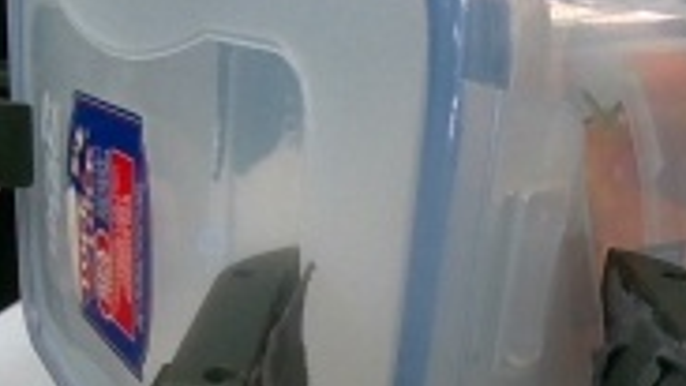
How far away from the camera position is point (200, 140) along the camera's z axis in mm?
163

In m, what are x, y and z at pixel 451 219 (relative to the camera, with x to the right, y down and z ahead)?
(0.011, 0.003, 0.082)

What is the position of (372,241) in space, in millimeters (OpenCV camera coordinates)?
(3, 6, 93)

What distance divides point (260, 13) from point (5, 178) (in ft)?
0.446

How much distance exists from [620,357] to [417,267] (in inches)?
1.13

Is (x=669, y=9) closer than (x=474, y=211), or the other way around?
(x=474, y=211)

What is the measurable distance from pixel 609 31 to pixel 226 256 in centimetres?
8.1

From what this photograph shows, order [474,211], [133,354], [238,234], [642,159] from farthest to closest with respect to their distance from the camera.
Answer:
[133,354], [238,234], [642,159], [474,211]

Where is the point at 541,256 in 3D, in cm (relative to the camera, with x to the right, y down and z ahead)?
(2.2, 0.7, 9.1)

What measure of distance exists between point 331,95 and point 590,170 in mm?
32

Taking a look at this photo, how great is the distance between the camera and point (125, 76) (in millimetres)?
191

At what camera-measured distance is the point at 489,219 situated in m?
0.084

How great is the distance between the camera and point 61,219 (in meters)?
0.238

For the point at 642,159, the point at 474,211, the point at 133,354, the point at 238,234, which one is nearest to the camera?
the point at 474,211

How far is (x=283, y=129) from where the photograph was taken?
118mm

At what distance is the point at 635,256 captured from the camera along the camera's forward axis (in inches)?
3.96

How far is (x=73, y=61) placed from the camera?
218mm

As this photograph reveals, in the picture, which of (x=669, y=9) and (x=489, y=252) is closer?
(x=489, y=252)

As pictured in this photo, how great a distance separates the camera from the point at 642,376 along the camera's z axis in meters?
0.087

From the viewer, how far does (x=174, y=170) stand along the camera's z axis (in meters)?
0.174

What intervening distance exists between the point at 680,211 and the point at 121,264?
135 mm

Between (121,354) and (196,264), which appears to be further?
(121,354)
